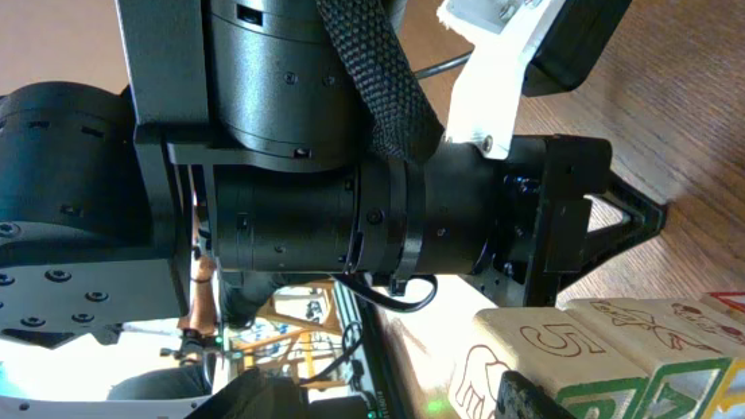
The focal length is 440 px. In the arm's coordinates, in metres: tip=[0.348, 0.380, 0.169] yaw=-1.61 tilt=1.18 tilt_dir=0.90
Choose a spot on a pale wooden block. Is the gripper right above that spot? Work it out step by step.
Pale wooden block: pixel (656, 340)
Spot straight below the gripper: (476, 382)
Gap right in the image ≈ 0.020 m
Gap up in the image ≈ 0.010 m
Image right, in the arm's axes = (cos(yaw), sin(yaw)) = (cos(-1.61), sin(-1.61)) = (-0.039, -0.999)
Image up, in the arm's axes = (-sin(yaw), cos(yaw)) = (0.999, -0.039)
Move = gap right × image right + gap up × image up = 0.020 × (-0.039, -0.999) + 0.010 × (0.999, -0.039) = (0.009, -0.020) m
Goal = tip + move = (0.348, 0.380) + (0.009, -0.020) = (0.357, 0.360) m
Distance to move = √(0.009² + (-0.020)²) = 0.022 m
Lined up (within 0.02 m)? 0.022 ≥ 0.02, so no
